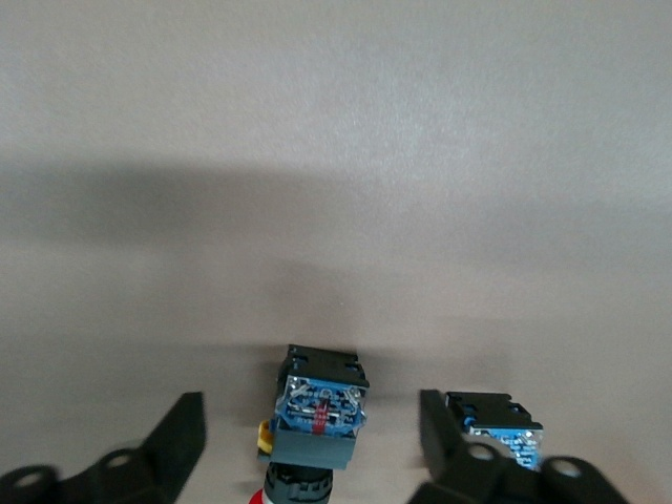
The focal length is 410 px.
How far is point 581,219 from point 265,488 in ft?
0.582

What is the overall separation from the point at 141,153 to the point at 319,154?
66 millimetres

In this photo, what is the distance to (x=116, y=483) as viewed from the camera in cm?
9.7

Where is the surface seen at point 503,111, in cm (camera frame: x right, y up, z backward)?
(6.6, 5.7, -16.2)

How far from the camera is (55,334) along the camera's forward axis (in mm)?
160

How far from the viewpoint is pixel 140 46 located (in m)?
0.142

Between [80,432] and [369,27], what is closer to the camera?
[369,27]

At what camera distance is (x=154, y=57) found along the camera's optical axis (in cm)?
14.3

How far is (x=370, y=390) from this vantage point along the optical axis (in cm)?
18.2

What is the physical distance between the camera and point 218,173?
0.154 metres

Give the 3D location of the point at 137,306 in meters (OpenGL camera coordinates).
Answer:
(-0.081, -0.021, -0.161)

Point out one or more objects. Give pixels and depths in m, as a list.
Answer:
- button (319, 404): 0.157 m

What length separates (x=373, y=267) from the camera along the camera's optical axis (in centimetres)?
17.0

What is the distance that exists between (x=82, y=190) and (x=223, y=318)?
2.81 inches

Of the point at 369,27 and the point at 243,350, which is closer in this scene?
the point at 369,27

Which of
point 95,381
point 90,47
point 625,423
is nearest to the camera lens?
point 90,47

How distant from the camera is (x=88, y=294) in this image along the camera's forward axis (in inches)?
6.22

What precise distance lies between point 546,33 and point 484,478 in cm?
15.9
